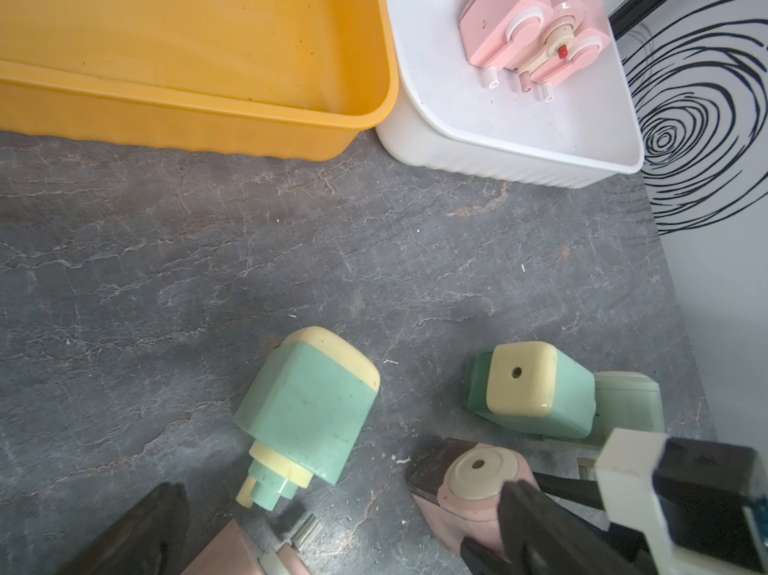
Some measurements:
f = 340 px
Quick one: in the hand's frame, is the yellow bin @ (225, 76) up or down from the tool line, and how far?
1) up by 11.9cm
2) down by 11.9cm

1

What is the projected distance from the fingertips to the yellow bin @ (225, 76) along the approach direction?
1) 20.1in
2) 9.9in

2

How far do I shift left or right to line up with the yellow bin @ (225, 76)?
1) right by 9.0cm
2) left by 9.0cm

2

